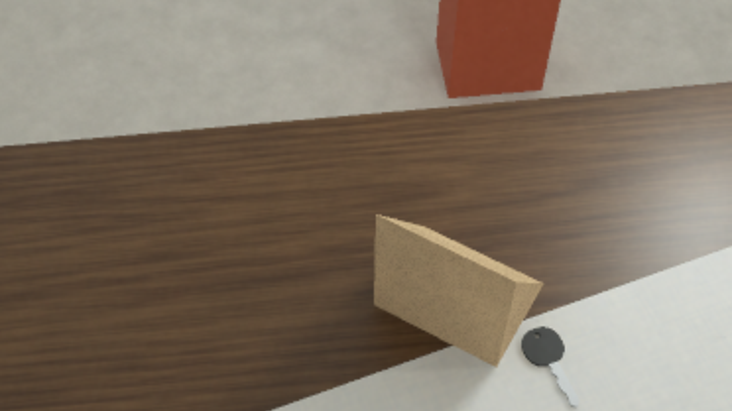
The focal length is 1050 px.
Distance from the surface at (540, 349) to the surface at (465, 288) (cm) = 9
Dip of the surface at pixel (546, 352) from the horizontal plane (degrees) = 1
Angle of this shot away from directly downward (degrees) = 35
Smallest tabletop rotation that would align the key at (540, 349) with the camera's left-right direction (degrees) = 68
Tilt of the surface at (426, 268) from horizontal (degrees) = 90
